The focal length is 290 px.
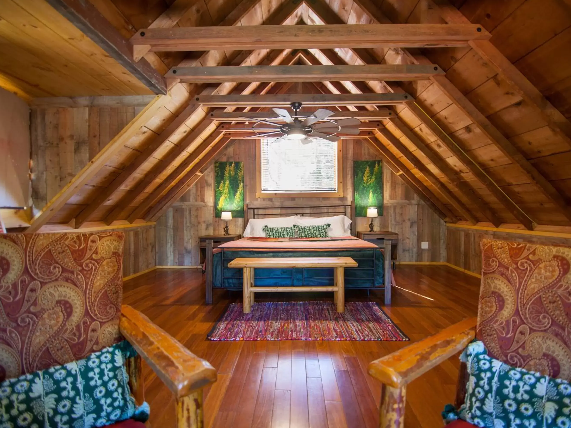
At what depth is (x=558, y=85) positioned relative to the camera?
2.00 meters

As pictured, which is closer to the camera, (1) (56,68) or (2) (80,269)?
(2) (80,269)

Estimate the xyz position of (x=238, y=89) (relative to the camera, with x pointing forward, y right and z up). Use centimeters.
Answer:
(404, -63, 170)

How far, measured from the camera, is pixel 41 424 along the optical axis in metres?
0.98

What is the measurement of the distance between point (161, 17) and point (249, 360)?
2.80 m

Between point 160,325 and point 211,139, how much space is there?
299 cm

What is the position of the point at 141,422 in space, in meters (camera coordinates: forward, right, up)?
(1.13, -0.54, -0.78)

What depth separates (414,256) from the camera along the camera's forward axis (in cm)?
610

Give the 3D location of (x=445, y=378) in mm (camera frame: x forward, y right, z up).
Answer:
(2029, 1133, -1165)

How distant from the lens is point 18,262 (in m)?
1.07

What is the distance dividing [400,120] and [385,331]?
9.28 feet

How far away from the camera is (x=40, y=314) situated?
1078 mm

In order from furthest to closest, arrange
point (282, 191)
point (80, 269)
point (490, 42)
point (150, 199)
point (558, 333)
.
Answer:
point (282, 191), point (150, 199), point (490, 42), point (80, 269), point (558, 333)

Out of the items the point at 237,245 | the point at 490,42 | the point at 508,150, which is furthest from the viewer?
the point at 237,245

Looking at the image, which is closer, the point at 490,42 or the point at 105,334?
the point at 105,334

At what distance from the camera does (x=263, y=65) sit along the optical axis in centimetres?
365

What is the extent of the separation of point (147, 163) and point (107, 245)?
116 inches

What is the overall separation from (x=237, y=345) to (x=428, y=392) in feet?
5.05

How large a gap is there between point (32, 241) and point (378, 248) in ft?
11.5

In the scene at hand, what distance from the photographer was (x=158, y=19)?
237 cm

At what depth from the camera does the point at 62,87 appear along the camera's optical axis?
109 inches

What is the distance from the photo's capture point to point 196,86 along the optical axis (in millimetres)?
3492

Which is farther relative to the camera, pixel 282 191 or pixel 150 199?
pixel 282 191
